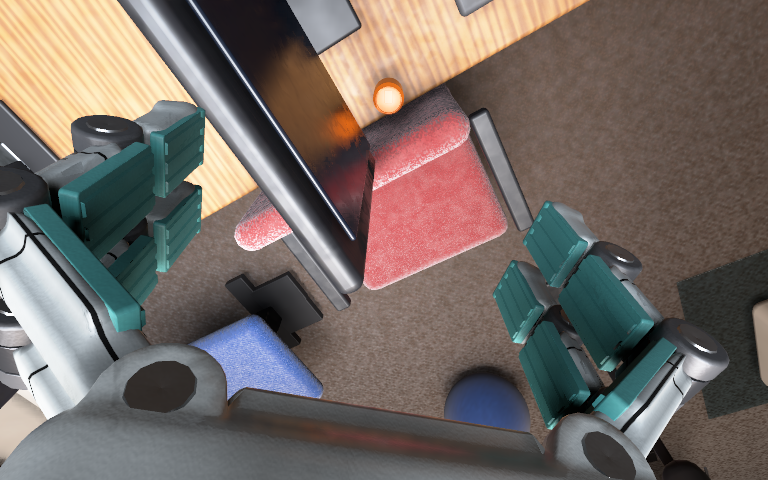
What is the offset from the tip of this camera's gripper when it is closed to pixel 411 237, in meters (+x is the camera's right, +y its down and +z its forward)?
(0.094, 0.002, 1.127)

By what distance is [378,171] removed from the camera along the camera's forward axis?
71.5cm

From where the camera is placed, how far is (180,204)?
12.8 centimetres

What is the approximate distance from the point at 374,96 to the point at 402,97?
53mm

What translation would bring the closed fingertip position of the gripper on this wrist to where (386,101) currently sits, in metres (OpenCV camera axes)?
(0.010, -0.253, 0.603)

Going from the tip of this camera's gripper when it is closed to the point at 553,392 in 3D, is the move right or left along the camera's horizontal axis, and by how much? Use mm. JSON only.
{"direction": "right", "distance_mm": 56}

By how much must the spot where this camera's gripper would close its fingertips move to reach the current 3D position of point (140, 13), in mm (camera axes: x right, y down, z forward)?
(-162, -146, 123)

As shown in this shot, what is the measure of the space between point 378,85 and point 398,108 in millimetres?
59

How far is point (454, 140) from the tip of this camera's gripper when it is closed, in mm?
577

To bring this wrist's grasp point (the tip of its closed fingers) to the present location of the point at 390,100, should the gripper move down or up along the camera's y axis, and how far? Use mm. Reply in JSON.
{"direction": "up", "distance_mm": 255}

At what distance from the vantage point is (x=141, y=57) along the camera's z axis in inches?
31.50

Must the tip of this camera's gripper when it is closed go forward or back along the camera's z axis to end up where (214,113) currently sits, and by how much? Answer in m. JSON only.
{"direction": "forward", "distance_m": 0.156}

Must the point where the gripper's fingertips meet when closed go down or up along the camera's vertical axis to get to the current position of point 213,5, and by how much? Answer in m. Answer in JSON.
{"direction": "up", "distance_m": 0.180}

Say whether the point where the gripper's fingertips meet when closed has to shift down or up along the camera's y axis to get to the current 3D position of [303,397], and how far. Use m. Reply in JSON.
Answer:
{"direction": "down", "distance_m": 0.032}

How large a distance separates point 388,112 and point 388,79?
71 mm

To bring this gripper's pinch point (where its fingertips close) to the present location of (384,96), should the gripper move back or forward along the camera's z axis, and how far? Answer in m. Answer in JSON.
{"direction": "forward", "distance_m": 0.599}

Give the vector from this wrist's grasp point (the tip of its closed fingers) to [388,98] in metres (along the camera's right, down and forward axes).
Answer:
(0.014, -0.258, 0.600)

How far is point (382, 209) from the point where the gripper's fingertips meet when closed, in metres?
1.082

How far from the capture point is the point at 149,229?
0.119m

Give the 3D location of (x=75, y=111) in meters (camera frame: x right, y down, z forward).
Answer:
(-0.666, -0.277, 0.856)
